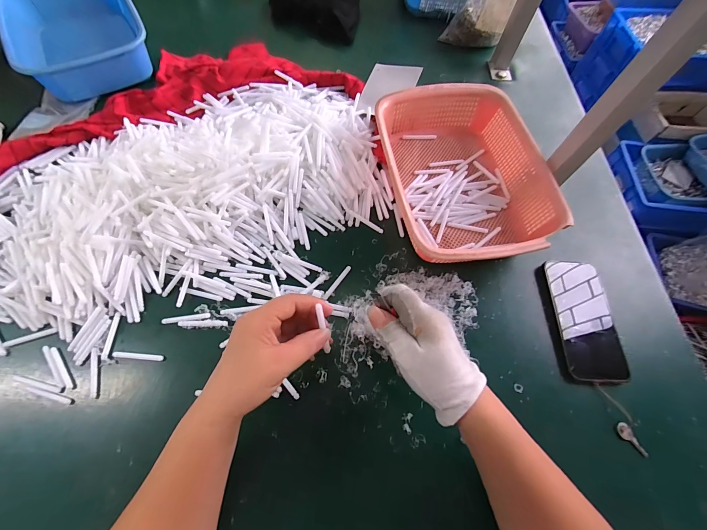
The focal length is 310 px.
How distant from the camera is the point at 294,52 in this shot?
69.8cm

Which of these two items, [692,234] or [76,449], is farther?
[692,234]

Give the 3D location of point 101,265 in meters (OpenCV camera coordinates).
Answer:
(-0.320, 0.000, 0.400)

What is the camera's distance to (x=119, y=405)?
0.357 meters

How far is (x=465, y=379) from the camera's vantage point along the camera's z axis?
10.60 inches

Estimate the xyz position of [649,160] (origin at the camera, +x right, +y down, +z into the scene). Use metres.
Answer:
(1.041, -0.368, 1.106)

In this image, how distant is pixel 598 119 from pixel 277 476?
0.550 metres

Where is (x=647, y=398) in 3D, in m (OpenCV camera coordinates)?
(0.352, 0.161, 0.378)

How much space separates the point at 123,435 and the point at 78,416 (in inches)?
2.24

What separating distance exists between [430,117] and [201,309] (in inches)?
18.38

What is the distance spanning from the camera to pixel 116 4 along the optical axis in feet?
2.115

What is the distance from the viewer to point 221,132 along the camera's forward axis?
481 mm

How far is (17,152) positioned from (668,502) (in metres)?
0.958

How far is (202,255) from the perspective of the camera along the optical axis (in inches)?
16.84

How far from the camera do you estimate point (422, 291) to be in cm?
42.3

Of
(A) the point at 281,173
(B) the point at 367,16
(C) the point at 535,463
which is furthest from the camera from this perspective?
(B) the point at 367,16

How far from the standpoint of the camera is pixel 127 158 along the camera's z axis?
1.459 feet

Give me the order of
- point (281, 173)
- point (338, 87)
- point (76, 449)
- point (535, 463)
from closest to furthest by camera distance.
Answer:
point (535, 463)
point (76, 449)
point (281, 173)
point (338, 87)

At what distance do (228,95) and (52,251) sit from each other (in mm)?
365

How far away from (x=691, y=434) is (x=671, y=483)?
0.064 meters

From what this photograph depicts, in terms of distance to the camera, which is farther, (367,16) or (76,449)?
(367,16)

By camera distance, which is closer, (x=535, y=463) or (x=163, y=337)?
(x=535, y=463)

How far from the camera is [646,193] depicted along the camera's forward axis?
1037 millimetres
